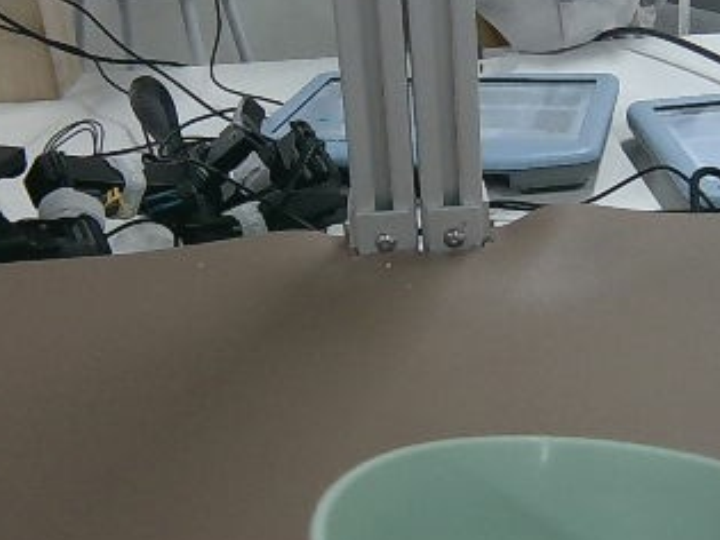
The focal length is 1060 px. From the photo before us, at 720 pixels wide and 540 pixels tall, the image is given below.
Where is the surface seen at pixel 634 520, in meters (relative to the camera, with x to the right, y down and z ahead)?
(0.047, 0.043, 0.179)

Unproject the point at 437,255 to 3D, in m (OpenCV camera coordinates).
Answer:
(0.038, -0.007, 0.514)

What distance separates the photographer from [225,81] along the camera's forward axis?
116.4cm

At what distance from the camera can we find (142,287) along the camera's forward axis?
1.701ft

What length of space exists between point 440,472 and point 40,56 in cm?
104.2

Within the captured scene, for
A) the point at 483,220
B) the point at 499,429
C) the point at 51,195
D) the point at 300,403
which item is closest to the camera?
the point at 499,429

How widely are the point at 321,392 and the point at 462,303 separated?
0.283 ft

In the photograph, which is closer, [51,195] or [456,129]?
[456,129]

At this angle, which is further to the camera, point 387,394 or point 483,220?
point 483,220

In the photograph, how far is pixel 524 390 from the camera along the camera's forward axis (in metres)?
0.41

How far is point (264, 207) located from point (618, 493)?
595 mm

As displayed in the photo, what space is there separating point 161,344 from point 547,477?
310 mm

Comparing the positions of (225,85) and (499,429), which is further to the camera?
(225,85)

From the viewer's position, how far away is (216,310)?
491 mm

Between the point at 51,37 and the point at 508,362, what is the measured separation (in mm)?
844

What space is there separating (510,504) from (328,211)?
592 millimetres

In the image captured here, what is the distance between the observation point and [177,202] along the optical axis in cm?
75.1

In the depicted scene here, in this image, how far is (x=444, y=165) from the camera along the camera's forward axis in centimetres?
50.1

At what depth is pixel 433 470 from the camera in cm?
18.0

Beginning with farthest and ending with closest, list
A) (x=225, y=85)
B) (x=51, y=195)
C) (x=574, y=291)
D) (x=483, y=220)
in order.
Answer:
(x=225, y=85) → (x=51, y=195) → (x=483, y=220) → (x=574, y=291)

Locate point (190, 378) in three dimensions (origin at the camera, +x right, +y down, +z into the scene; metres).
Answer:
(-0.068, 0.044, 0.442)

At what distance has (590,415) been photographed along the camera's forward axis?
1.286 ft

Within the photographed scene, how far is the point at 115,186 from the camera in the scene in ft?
2.38
